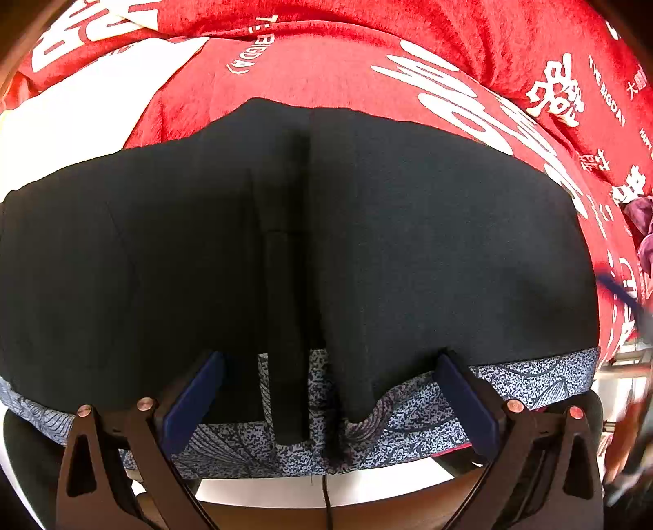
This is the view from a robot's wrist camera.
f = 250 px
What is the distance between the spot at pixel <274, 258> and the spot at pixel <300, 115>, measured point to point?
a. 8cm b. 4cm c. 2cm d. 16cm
a.
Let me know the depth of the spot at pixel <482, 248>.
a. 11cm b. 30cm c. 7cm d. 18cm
a.
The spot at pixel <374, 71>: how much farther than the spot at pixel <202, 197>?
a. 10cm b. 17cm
a.
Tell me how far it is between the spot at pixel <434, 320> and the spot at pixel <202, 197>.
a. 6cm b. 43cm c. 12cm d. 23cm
c.
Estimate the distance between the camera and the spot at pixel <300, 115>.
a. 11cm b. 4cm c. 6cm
a.
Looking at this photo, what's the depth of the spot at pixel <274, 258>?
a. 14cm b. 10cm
b.
